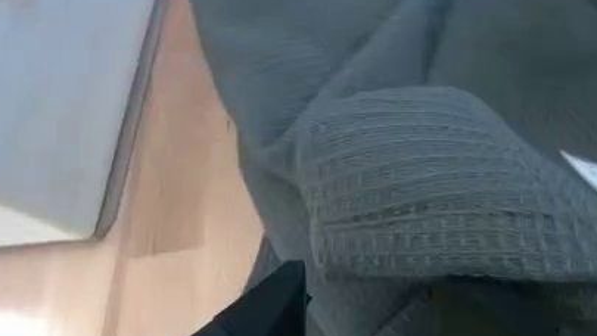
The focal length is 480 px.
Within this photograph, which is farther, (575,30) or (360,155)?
(575,30)

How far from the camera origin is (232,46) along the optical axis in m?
0.229

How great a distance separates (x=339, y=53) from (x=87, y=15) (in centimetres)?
14.1

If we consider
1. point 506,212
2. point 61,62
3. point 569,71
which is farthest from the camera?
point 61,62

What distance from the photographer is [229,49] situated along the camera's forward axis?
0.752ft

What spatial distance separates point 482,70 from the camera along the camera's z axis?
0.611ft

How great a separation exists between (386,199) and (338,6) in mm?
140

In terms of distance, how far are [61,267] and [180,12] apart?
0.566 ft

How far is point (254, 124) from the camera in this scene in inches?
7.90

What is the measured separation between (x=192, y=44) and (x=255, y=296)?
23.8cm

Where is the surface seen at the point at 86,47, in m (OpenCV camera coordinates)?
(-0.110, -0.062, 0.255)

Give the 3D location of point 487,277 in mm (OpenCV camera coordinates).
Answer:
(40, 23, 99)

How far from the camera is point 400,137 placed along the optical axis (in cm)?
11.8

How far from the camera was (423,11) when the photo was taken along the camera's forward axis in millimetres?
206

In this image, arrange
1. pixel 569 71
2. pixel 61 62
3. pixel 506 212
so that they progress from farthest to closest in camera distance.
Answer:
pixel 61 62
pixel 569 71
pixel 506 212

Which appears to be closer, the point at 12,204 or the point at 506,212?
the point at 506,212

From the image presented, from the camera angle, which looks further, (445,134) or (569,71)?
(569,71)

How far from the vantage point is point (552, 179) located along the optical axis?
0.109 m

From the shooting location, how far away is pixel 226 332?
0.070 metres

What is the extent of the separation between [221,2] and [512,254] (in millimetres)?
199

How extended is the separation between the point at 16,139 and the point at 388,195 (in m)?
0.174

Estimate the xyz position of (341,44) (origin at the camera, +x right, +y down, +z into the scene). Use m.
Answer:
(0.019, -0.054, 0.212)

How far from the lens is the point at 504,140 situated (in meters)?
0.117
